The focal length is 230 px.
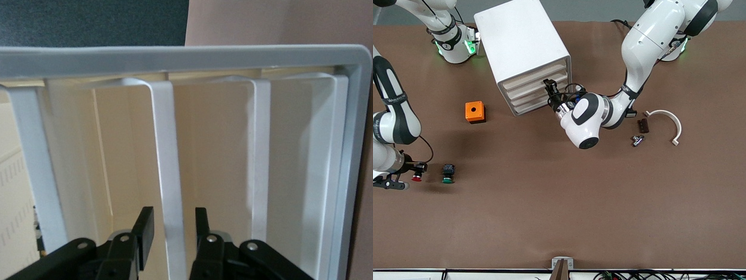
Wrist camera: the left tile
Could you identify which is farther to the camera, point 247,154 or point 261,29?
point 261,29

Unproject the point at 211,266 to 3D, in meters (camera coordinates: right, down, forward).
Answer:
(0.010, 0.049, 0.090)

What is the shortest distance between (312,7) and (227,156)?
162 millimetres

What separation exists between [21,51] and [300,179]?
0.745ft

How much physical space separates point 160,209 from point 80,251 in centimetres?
7.5

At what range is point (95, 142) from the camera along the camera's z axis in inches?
11.75

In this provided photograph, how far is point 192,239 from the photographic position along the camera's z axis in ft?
0.512

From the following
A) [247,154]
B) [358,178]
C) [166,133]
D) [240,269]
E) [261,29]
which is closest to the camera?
[240,269]

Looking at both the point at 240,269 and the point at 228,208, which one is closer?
the point at 240,269

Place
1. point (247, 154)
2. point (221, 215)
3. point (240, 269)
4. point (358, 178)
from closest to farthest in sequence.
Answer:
point (240, 269) < point (247, 154) < point (358, 178) < point (221, 215)

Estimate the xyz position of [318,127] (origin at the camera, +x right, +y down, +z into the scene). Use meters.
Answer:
(0.110, -0.010, 0.190)

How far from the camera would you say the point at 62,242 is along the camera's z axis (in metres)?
0.129

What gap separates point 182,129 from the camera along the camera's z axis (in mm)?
251

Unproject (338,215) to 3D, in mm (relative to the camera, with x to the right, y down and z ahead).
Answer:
(126, 63, 190)

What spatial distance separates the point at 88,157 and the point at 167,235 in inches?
4.62

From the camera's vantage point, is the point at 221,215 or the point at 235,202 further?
the point at 221,215

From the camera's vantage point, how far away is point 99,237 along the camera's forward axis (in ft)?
0.757

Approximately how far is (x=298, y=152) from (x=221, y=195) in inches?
3.27

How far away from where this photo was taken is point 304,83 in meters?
0.192

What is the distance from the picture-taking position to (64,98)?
0.468 ft

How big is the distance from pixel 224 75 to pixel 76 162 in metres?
0.118

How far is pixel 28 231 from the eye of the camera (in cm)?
24.9

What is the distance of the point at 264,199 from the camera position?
6.41 inches
